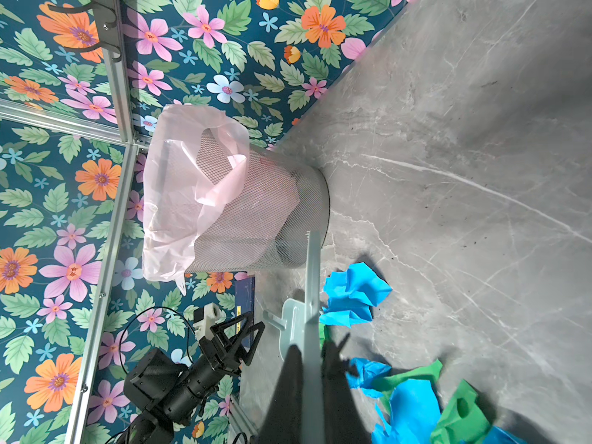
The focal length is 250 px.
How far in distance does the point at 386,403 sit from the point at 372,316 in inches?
3.72

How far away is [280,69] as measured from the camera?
0.52 metres

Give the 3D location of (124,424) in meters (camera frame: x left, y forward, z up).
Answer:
(0.471, 0.719, -0.522)

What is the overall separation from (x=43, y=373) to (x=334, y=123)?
89.4 centimetres

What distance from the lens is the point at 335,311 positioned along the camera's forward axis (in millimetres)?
374

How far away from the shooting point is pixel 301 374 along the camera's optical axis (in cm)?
7.6

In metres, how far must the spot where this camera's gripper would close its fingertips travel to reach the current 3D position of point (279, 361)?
0.54

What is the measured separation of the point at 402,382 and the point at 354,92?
42.4 centimetres

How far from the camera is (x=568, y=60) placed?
193mm

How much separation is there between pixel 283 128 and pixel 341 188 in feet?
1.16

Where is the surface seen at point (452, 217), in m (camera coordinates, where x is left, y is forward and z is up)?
(-0.171, 0.265, 0.005)

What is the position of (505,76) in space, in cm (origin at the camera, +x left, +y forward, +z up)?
(-20.7, 23.3, 13.5)

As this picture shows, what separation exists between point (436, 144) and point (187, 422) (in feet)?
1.89

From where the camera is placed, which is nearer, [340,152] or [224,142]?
[224,142]

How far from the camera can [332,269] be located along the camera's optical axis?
1.446 feet

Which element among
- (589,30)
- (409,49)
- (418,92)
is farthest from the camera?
(409,49)

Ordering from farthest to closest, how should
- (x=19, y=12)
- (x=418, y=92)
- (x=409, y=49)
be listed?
(x=19, y=12) > (x=409, y=49) > (x=418, y=92)

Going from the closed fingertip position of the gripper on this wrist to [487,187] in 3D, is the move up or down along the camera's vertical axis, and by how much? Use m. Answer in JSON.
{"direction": "up", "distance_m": 0.080}

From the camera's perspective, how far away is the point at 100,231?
29.75 inches

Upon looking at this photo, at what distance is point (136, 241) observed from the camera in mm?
790

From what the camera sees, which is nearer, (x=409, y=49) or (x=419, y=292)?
(x=419, y=292)

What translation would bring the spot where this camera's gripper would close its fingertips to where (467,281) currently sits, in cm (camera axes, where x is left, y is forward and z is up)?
(-17.0, 15.0, -0.8)

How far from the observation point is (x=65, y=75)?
1.852 ft

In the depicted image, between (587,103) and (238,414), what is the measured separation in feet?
3.03

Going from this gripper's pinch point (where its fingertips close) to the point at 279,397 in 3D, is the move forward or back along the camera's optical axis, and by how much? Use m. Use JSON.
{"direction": "back", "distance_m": 0.027}

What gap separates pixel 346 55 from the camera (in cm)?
47.3
